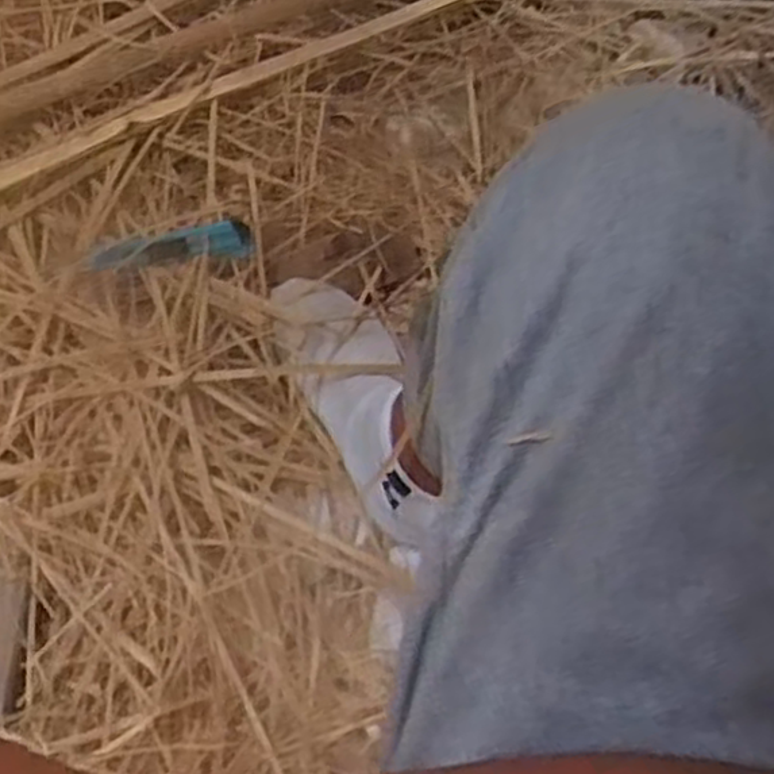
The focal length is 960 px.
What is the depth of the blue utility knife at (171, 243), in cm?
82.7
